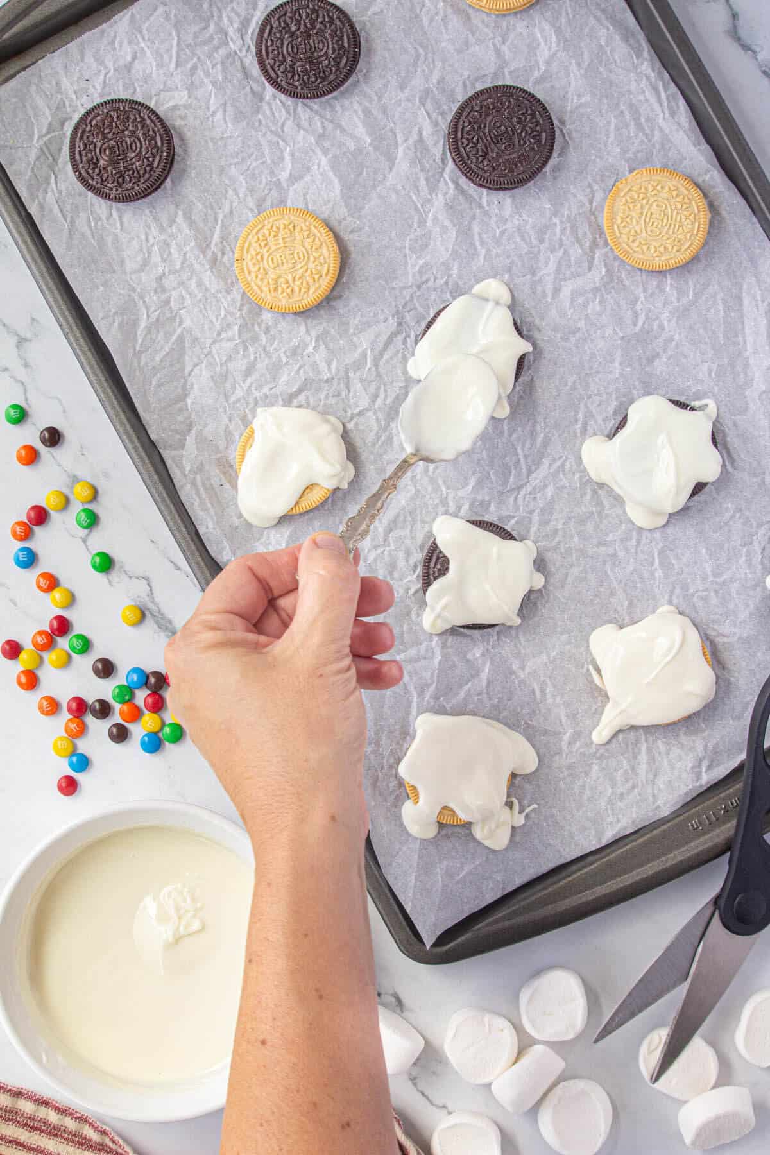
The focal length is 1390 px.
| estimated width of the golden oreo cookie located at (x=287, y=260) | 44 mm |
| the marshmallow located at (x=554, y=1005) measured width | 30 mm |
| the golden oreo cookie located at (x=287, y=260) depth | 588 mm |
